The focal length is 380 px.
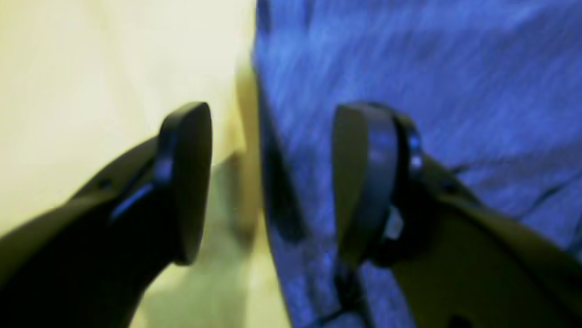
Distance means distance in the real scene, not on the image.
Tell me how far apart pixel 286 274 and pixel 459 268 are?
11.0 cm

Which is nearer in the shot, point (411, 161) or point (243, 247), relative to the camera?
point (411, 161)

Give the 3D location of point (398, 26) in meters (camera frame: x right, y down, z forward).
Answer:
(0.050, -0.064, 0.175)

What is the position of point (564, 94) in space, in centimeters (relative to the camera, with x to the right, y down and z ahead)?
(16.2, -4.1, 22.4)

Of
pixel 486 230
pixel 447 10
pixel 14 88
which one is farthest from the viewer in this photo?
pixel 447 10

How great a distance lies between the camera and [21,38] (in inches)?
4.90

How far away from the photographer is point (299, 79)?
160 mm

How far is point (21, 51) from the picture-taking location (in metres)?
0.125

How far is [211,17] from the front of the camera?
0.146 metres

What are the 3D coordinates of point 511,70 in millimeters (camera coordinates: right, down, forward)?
(121, -51, 207)

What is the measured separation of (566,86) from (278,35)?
0.595 feet

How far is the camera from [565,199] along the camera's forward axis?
0.779ft

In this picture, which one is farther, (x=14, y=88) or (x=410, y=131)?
(x=14, y=88)

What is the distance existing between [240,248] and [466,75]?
14.4cm

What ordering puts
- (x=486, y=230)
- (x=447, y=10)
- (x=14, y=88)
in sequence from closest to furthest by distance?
1. (x=486, y=230)
2. (x=14, y=88)
3. (x=447, y=10)

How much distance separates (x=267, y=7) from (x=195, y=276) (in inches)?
4.60

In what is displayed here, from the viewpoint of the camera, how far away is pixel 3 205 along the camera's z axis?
0.434ft

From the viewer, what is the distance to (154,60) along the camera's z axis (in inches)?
5.58

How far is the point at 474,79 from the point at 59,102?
193 mm

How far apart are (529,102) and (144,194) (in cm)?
21.8

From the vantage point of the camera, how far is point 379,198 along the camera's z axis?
0.084 meters

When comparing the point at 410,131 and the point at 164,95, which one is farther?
the point at 164,95

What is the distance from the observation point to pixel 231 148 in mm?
159
